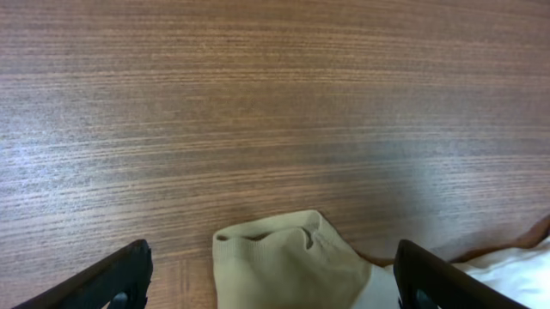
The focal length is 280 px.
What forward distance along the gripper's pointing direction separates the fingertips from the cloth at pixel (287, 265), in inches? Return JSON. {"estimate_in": 2}
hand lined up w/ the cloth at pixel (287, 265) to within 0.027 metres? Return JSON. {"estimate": false}
